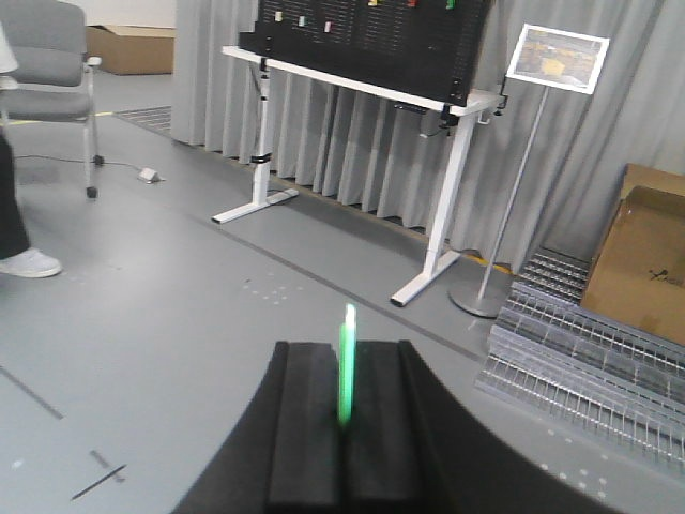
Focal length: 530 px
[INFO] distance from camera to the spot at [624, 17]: 7.0 feet.
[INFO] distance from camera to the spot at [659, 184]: 6.7 feet.
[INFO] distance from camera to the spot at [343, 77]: 6.8 feet.
